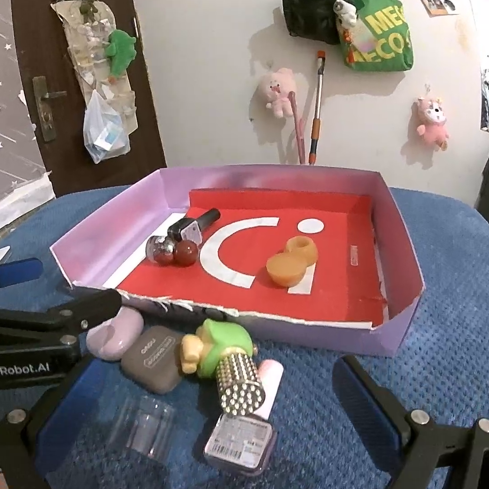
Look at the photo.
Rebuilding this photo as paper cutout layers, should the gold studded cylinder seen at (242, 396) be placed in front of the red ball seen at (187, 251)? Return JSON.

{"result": "yes"}

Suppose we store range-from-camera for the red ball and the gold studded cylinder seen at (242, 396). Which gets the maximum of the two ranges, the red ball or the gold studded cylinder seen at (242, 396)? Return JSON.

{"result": "the red ball"}

